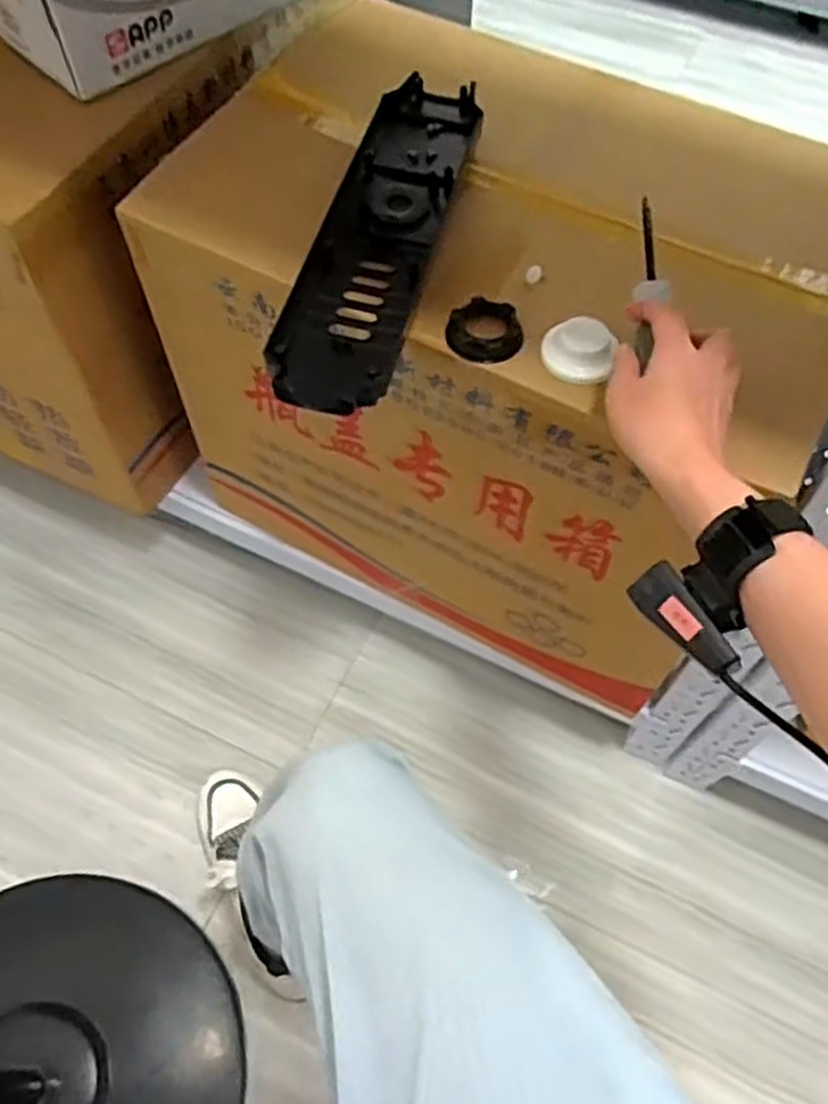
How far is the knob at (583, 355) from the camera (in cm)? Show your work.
Opposite edges: (540, 346), (617, 346)
Physical span ≈ 5.6 cm
Span in pixels = 617 - 540 = 77 px
Focal length ≈ 850 px
Depth = focal length × physical span / span in pixels = 850 × 5.6 / 77 = 61.8 cm
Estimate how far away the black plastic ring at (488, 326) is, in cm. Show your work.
Opposite edges: (444, 331), (523, 331)
Physical span ≈ 5.9 cm
Span in pixels = 523 - 444 = 79 px
Depth = focal length × physical span / span in pixels = 850 × 5.9 / 79 = 63.5 cm
